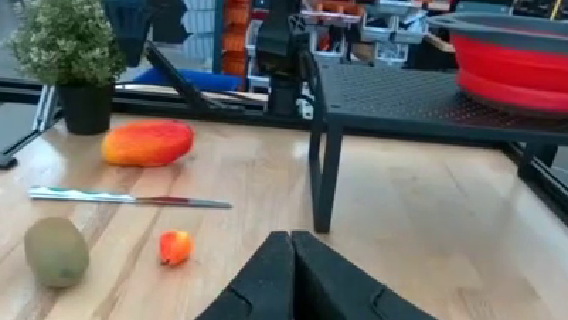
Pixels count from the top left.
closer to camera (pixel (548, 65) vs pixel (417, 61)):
Pixel (548, 65)
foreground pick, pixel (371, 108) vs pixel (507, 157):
Pixel (371, 108)
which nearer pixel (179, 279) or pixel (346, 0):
Pixel (179, 279)
